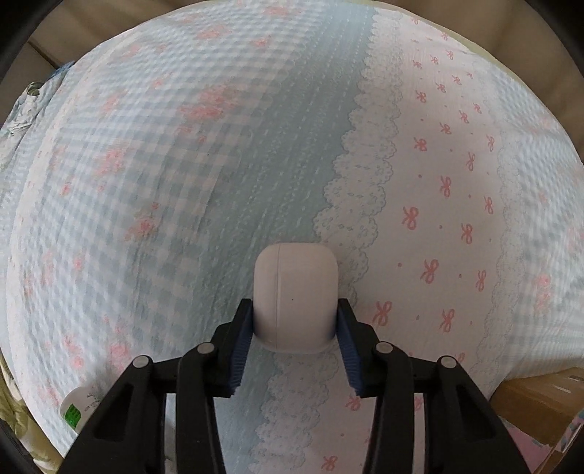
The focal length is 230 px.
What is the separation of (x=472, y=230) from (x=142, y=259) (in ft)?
0.720

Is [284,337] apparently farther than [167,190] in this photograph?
No

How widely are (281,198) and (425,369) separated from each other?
0.109 metres

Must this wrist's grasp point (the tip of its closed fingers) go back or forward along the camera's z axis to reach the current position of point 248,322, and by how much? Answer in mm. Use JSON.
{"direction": "back", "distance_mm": 33}

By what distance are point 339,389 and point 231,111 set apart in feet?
0.638

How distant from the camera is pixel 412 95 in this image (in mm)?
128

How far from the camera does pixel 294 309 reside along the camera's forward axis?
0.318 feet

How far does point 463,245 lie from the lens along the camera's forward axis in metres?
0.111

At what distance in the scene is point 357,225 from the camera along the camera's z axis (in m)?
0.119

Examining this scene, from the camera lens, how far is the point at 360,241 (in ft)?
0.385

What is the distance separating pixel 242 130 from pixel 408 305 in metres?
0.150

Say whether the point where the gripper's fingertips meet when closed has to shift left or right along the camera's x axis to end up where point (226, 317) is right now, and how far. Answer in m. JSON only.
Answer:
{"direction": "left", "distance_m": 0.037}

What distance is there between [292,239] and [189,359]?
0.079 metres

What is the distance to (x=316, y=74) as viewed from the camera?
137mm

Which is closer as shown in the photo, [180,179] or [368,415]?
[368,415]

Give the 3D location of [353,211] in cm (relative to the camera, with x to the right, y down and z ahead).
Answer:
(3.5, -2.1, 12.0)

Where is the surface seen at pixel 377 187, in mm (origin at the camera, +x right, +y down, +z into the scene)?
(50, -36, 120)

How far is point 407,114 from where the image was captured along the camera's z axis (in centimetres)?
12.6

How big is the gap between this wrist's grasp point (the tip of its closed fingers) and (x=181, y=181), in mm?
109

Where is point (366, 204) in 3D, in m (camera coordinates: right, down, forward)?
(0.043, -0.025, 0.120)

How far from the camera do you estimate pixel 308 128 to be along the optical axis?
0.423 ft

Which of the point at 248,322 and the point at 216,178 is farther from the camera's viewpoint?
the point at 216,178

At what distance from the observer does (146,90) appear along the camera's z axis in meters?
0.149

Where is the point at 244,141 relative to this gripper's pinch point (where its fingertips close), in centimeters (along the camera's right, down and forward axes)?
(-3.2, -10.6, 0.1)

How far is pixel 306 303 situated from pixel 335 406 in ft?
0.232
